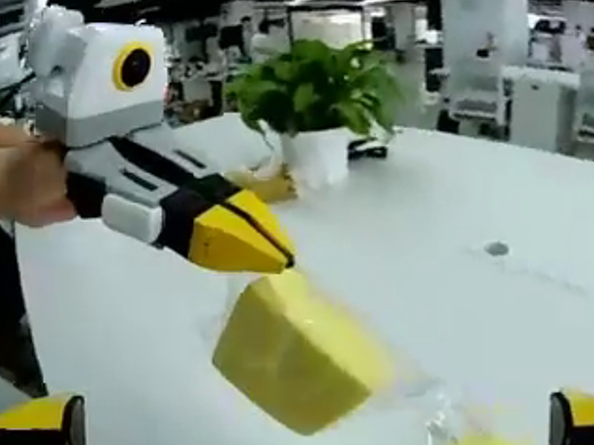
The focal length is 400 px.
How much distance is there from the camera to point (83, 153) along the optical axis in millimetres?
194

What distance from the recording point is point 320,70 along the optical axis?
2.458 feet

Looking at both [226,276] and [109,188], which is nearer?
[109,188]

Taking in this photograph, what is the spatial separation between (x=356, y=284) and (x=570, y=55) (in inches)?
218.71

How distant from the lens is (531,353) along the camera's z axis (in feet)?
1.162

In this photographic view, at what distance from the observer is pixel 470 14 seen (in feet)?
14.171

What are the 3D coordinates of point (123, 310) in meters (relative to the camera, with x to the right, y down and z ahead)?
(-0.258, 0.129, 0.536)

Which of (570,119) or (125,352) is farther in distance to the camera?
(570,119)

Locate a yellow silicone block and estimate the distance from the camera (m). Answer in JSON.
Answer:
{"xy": [297, 346], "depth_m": 0.195}

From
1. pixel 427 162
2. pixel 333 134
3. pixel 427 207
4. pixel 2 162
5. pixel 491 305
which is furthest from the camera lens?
pixel 427 162

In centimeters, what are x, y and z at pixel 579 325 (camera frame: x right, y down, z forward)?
(33.2, 12.2, 36.9)

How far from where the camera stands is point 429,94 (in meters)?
4.661

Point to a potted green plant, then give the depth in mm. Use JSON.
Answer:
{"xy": [314, 102], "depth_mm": 756}

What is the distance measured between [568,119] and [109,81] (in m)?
3.401

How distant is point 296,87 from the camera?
0.755m

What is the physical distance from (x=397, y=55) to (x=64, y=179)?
562.1cm

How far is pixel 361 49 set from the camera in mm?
772

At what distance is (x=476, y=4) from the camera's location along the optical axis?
13.854ft

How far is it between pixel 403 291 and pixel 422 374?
0.146 meters
